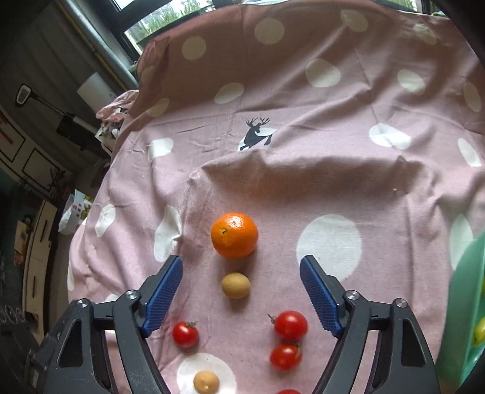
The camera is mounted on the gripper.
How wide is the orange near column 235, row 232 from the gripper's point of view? It's about 4.4 centimetres across.
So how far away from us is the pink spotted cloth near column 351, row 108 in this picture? The pink spotted cloth near column 351, row 108 sits about 22.0 centimetres away.
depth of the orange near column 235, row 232 About 16.7 centimetres from the camera.
